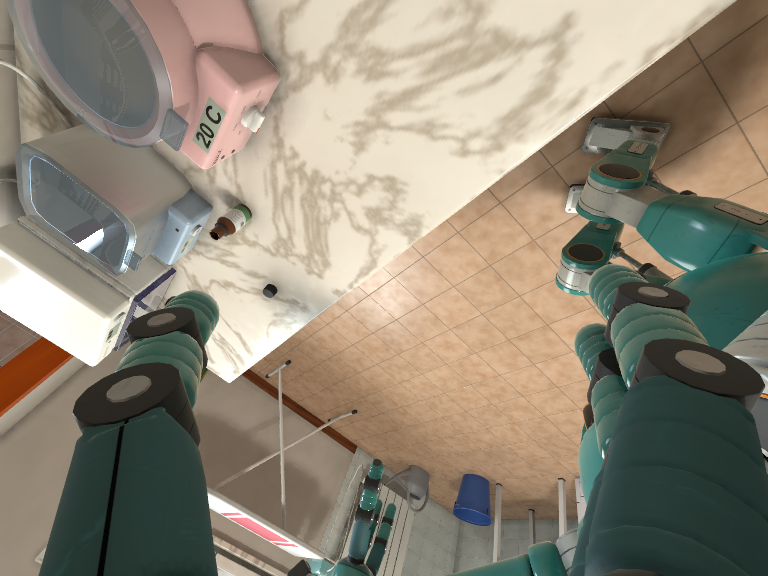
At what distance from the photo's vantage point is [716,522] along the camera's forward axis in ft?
0.127

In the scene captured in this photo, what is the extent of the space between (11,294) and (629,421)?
0.906 metres

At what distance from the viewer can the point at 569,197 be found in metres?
1.159

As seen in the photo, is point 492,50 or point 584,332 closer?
point 584,332

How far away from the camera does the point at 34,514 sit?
1.733m

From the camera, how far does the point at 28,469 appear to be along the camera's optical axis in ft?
5.855

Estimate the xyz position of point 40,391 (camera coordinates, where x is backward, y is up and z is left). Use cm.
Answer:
(-176.3, -52.2, 173.4)

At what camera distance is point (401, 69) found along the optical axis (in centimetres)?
34.5

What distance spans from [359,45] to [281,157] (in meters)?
0.168

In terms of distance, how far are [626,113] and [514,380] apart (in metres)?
1.312

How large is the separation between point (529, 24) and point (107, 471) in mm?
385

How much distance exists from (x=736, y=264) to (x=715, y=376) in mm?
562

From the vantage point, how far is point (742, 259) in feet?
1.520

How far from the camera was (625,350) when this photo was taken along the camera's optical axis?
8.1cm

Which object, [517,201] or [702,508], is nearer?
[702,508]

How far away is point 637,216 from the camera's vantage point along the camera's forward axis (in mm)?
685

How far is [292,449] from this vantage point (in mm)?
2665

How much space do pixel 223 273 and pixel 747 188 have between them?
1428 millimetres

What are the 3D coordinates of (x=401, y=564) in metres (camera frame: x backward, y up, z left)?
(-2.681, -2.123, -0.134)

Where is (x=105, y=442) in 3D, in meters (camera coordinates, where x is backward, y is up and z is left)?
(-0.063, -0.028, 0.050)

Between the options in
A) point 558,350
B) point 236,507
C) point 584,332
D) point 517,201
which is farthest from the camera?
point 236,507

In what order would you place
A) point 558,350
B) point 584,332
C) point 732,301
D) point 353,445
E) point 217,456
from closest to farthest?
point 584,332 < point 732,301 < point 558,350 < point 217,456 < point 353,445

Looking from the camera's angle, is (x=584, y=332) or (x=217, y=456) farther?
(x=217, y=456)
